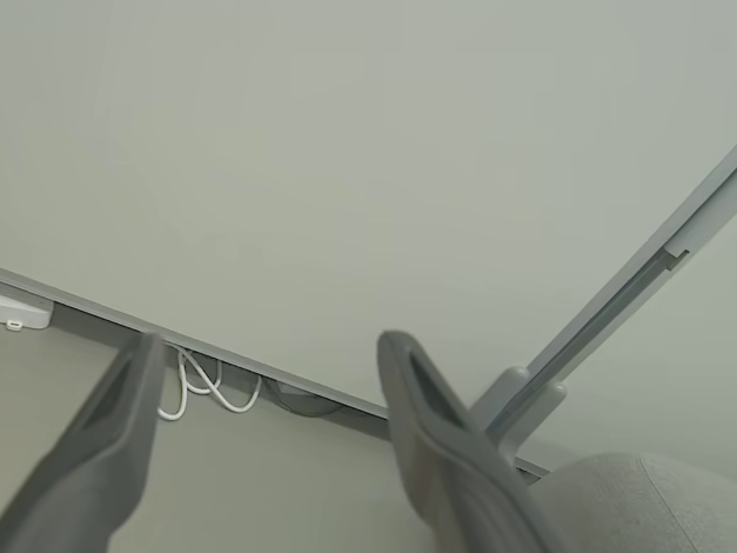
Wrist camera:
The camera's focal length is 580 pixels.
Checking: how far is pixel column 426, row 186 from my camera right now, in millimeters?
Roughly 722 millimeters from the viewpoint.

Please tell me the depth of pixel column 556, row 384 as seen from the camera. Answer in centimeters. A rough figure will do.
About 93 centimeters.

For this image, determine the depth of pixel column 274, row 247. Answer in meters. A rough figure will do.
Around 0.73 meters.

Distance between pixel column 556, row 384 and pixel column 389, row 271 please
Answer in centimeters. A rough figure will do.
I'd say 35 centimeters.

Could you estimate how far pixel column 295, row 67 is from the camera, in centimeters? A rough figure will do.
Roughly 62 centimeters from the viewpoint.

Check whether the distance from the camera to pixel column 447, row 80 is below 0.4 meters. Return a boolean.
False

